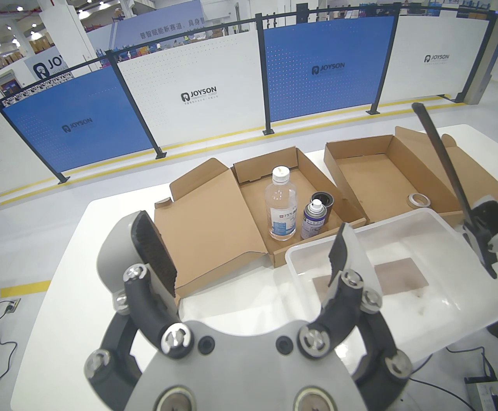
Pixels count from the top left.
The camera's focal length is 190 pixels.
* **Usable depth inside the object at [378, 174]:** 6 cm
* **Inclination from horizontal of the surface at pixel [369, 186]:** 1 deg
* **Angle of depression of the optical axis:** 47 deg
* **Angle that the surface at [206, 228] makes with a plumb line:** 75 deg
